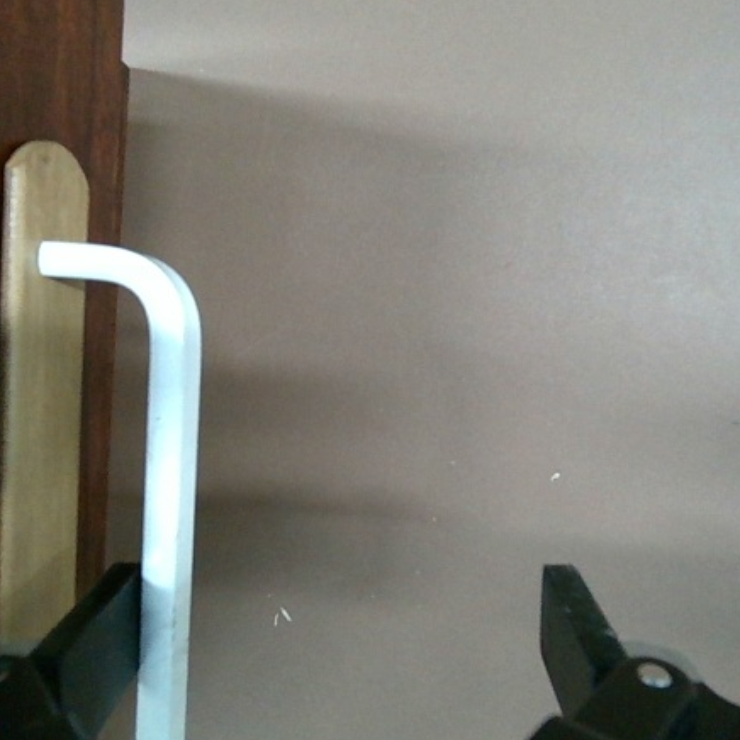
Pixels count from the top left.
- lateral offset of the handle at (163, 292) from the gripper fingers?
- 0.037m to the left
